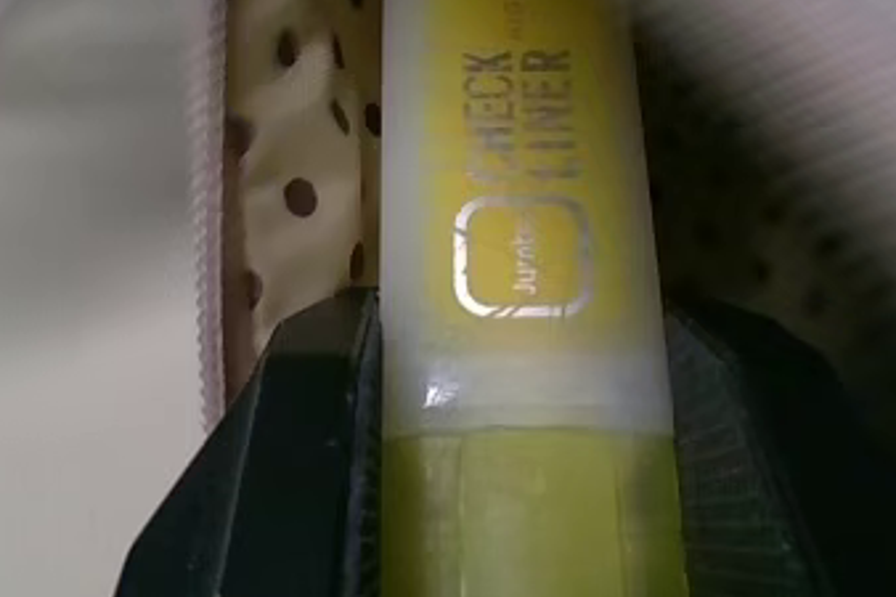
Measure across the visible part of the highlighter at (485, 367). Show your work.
True size ≈ 2.3 cm
Edges: (385, 367), (666, 367)
Size in pixels = 666 - 385 = 281 px
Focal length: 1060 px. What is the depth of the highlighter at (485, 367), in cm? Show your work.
Depth = focal length · true size / size in pixels = 1060 · 2.3 / 281 = 8.7 cm
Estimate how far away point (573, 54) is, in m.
0.096
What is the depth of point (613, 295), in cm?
8.9
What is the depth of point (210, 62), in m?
0.101
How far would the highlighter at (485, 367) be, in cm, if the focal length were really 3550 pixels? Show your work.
Depth = focal length · true size / size in pixels = 3550 · 2.3 / 281 = 29.1 cm
